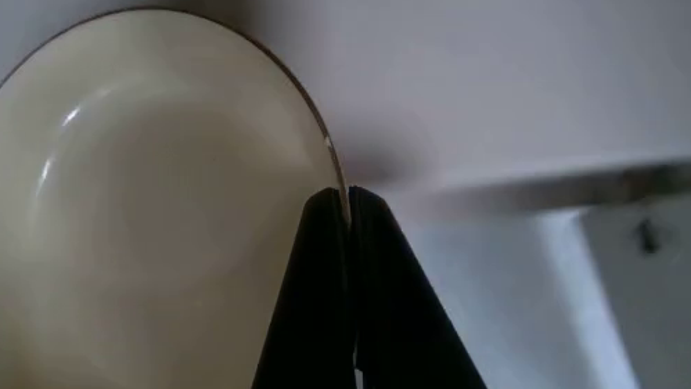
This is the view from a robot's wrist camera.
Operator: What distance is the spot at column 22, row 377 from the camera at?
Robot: Estimated at 14.7 cm.
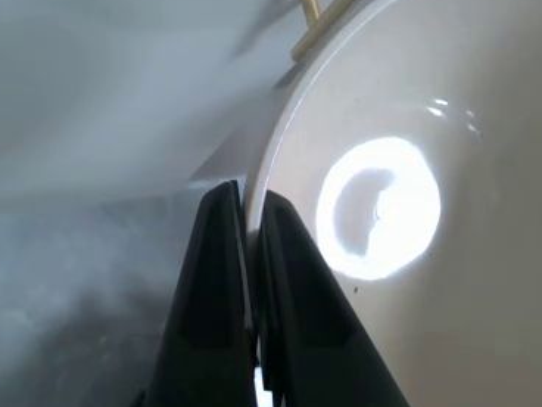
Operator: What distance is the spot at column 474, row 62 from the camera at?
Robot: Estimated at 15.5 cm.
